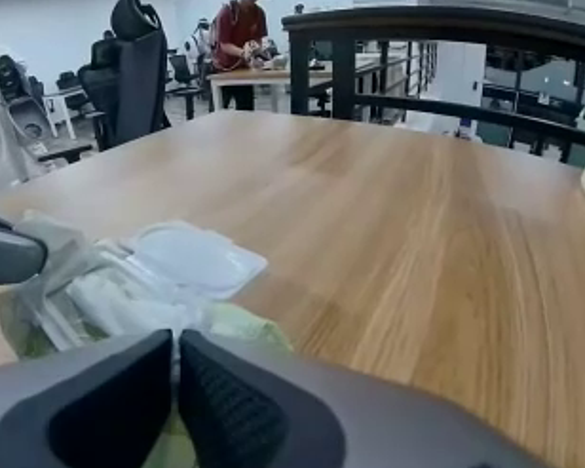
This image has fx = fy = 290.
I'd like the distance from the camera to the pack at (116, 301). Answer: Roughly 12.6 cm
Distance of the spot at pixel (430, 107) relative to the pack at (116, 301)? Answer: Roughly 85.0 cm
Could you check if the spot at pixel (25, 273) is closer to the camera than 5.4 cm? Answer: Nope
